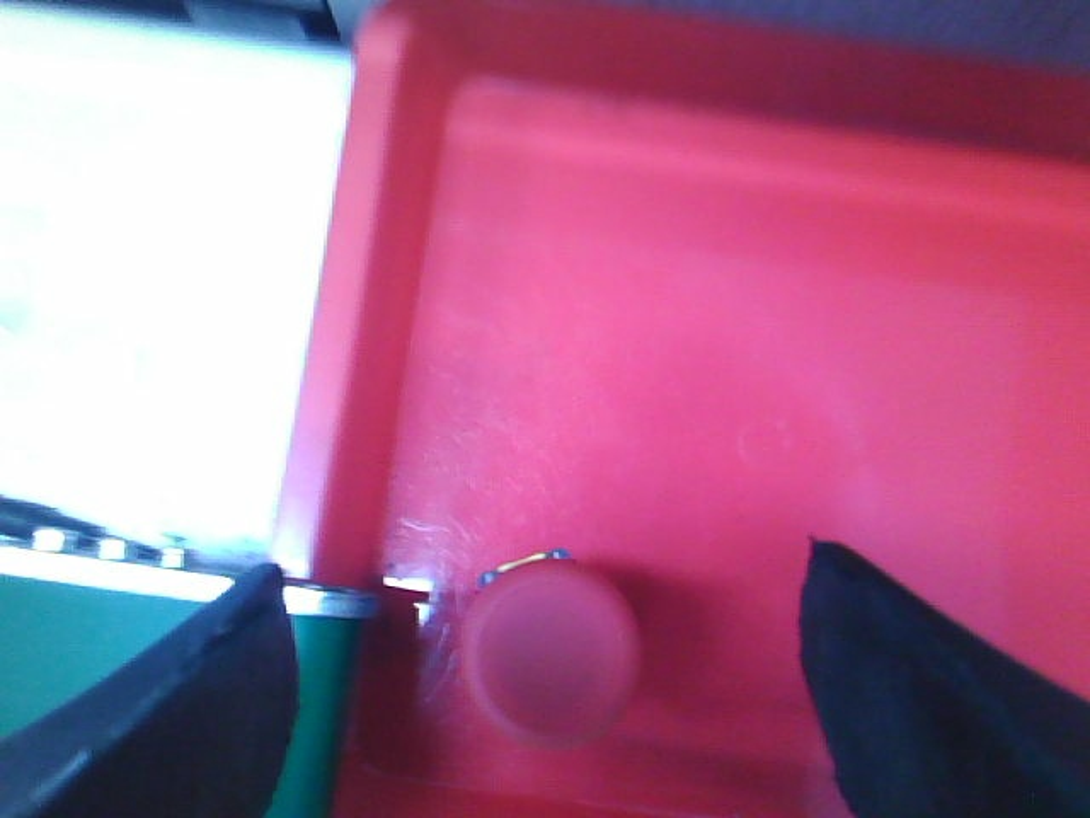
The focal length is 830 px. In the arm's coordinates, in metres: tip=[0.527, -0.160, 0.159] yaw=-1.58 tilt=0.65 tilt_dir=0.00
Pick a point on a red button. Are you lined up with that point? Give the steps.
Red button: at (552, 655)
Where the gripper would land if lowered straight down: (557, 627)
Error right in the image ~ -0.001 m
Error up in the image ~ -0.005 m
Image right, in the arm's axes = (cos(yaw), sin(yaw)) = (cos(-1.58), sin(-1.58)) = (-0.009, -1.000)
Image up, in the arm's axes = (-sin(yaw), cos(yaw)) = (1.000, -0.009)
Move = error right * image right + error up * image up = -0.001 * (-0.009, -1.000) + (-0.005) * (1.000, -0.009) = (-0.005, 0.001) m
Goal = tip + move = (0.527, -0.160) + (-0.005, 0.001) = (0.522, -0.159) m
Distance to move = sqrt((-0.005)**2 + 0.001**2) = 0.005 m
Lined up (within 0.02 m)? 0.005 < 0.02, so yes
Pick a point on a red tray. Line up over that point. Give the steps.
Red tray: at (716, 339)
Where the gripper would land if lowered straight down: (557, 627)
Error right in the image ~ 0.053 m
Error up in the image ~ 0.088 m
Image right, in the arm's axes = (cos(yaw), sin(yaw)) = (cos(-1.58), sin(-1.58)) = (-0.009, -1.000)
Image up, in the arm's axes = (-sin(yaw), cos(yaw)) = (1.000, -0.009)
Move = error right * image right + error up * image up = 0.053 * (-0.009, -1.000) + 0.088 * (1.000, -0.009) = (0.088, -0.054) m
Goal = tip + move = (0.527, -0.160) + (0.088, -0.054) = (0.615, -0.214) m
Distance to move = sqrt(0.088**2 + (-0.054)**2) = 0.103 m
Already lined up (within 0.02 m)? 0.103 >= 0.02, so no
